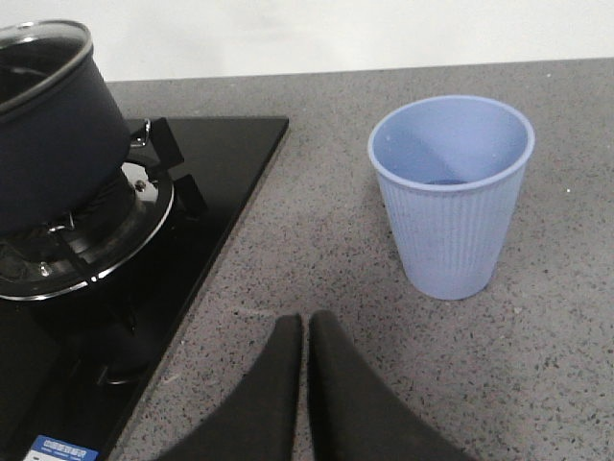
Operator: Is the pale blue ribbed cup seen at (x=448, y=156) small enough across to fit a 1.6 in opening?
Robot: No
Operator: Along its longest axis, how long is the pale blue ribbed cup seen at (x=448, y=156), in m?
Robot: 0.116 m
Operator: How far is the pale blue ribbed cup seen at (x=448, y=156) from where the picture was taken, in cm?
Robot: 28.8 cm
